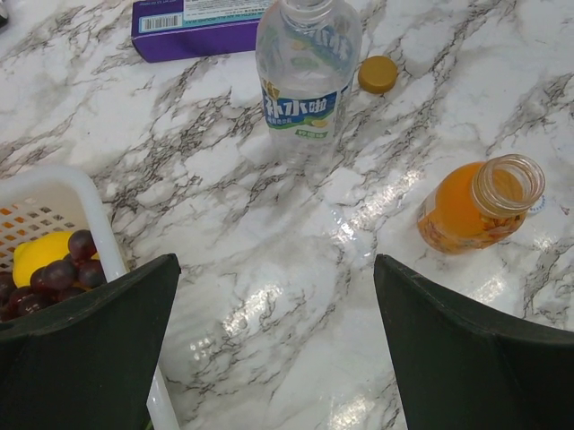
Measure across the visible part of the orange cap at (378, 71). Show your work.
True span ≈ 4.2 cm
Opposite edges: (371, 93), (384, 56)
Span in pixels = √((384 - 371)² + (93 - 56)²) = 39 px
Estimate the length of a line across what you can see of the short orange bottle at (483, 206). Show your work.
True span ≈ 6.2 cm
Opposite edges: (463, 166), (500, 239)
Span in pixels = √((500 - 463)² + (239 - 166)²) = 82 px
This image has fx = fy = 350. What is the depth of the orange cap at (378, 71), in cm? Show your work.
Distance from the camera = focal length · true span / span in pixels = 350 · 4.2 / 39 = 37.7 cm
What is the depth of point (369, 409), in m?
0.297
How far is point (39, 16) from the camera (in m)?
0.424
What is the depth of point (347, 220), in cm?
33.9
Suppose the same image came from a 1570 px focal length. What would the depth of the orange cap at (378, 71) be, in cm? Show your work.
Distance from the camera = focal length · true span / span in pixels = 1570 · 4.2 / 39 = 169.1 cm
